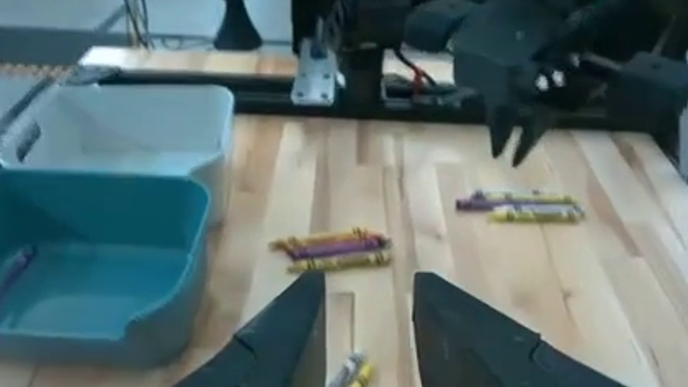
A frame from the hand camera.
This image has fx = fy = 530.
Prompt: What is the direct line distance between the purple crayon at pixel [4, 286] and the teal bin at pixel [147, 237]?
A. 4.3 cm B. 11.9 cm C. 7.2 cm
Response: B. 11.9 cm

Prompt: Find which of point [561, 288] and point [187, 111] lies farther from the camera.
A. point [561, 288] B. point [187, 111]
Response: B. point [187, 111]

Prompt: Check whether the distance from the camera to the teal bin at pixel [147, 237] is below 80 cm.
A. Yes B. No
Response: A. Yes

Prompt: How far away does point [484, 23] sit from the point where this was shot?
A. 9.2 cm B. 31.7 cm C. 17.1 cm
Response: B. 31.7 cm

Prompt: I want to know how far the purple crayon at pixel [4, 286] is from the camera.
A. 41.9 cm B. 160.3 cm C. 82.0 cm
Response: A. 41.9 cm

